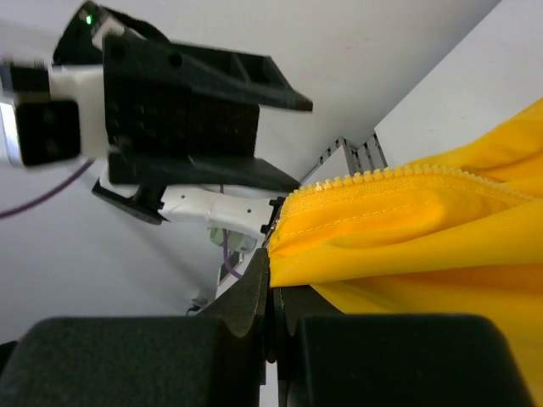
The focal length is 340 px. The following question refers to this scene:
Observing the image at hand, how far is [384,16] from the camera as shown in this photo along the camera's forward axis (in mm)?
642

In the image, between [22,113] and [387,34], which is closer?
[22,113]

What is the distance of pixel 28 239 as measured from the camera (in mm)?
1154

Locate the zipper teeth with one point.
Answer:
(399, 173)

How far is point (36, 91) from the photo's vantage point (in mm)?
190

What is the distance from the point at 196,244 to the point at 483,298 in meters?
1.053

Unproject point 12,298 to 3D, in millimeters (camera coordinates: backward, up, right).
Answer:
(-1439, -398, -1158)

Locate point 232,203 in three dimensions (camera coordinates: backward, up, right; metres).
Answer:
(-0.533, 0.007, -0.073)

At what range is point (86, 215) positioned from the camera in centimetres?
105.1

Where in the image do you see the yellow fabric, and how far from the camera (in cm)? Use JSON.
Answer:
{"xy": [424, 229], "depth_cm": 10.3}

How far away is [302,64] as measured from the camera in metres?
0.714

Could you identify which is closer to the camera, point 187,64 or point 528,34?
point 187,64

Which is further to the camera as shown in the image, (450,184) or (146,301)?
(146,301)

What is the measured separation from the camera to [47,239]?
1147mm

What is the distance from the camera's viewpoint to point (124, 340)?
0.032 meters

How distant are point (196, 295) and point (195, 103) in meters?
1.194

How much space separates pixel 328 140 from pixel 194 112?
2.130ft

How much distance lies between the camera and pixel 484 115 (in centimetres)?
47.6

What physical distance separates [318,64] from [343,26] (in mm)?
86
